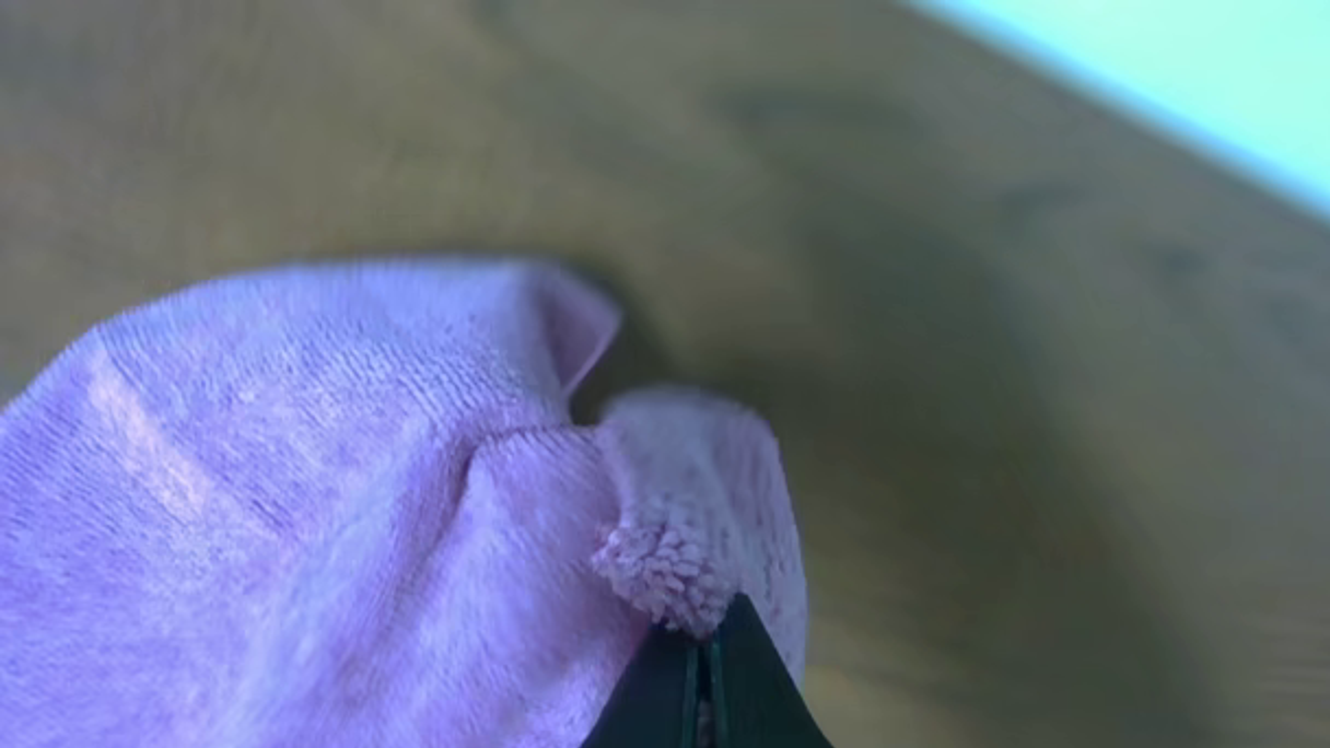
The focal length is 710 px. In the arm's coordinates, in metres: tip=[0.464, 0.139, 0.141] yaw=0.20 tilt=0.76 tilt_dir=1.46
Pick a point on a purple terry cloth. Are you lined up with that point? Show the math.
Purple terry cloth: at (346, 567)
Going straight down, the gripper lands at: (568, 620)
Gap right in the picture ≈ -0.063 m
Gap up in the picture ≈ 0.015 m
Picture right, in the arm's axes = (cos(yaw), sin(yaw)) = (cos(0.20), sin(0.20)) = (0.980, 0.199)
Picture up, in the arm's axes = (-sin(yaw), cos(yaw)) = (-0.199, 0.980)
Move = gap right · picture right + gap up · picture up = -0.063 · (0.980, 0.199) + 0.015 · (-0.199, 0.980) = (-0.065, 0.002) m
Goal = tip + move = (0.464, 0.139) + (-0.065, 0.002) = (0.399, 0.141) m
Distance to move = √((-0.065)² + 0.002²) = 0.065 m
Lined up (within 0.02 m)? 0.065 ≥ 0.02, so no
